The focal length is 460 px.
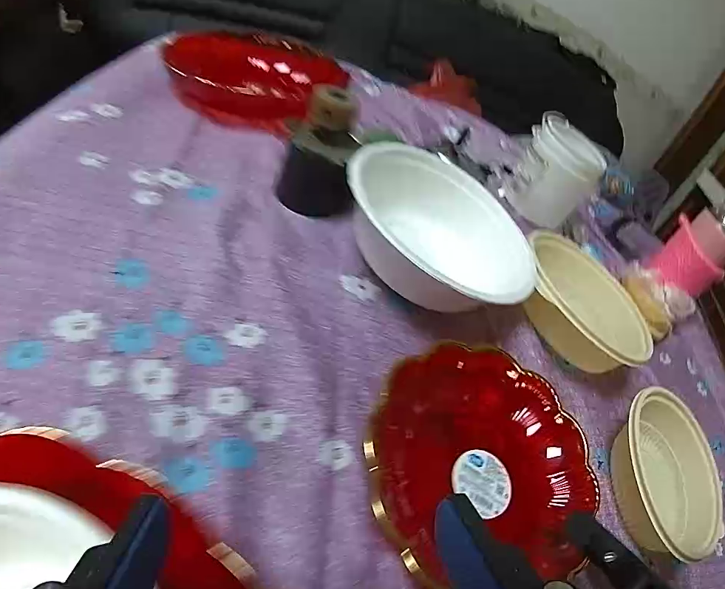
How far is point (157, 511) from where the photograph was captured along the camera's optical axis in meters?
0.092

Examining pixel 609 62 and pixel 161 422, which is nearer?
pixel 161 422

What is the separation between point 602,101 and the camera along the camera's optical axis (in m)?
1.330

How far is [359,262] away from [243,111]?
0.202 meters

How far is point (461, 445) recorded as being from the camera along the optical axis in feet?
0.851

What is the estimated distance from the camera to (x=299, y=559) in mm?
183

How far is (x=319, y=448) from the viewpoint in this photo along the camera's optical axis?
0.739ft

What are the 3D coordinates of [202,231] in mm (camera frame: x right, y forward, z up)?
(-106, 294, 45)

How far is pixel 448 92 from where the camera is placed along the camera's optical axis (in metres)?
1.019

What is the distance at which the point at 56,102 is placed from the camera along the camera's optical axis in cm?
33.9

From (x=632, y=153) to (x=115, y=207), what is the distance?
195.0cm

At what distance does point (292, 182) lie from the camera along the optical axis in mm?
334

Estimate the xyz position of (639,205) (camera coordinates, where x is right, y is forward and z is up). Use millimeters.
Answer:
(381, 537, 139)

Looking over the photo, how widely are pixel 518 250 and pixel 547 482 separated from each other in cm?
17.0

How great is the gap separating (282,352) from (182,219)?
0.124 m

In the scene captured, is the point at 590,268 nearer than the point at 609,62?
Yes

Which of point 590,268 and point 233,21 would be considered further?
point 233,21

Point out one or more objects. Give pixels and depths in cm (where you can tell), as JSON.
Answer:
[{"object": "white jar", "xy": [562, 168], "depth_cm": 43.6}, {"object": "dark cup", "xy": [310, 179], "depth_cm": 32.7}, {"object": "pink cup", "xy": [691, 253]}]
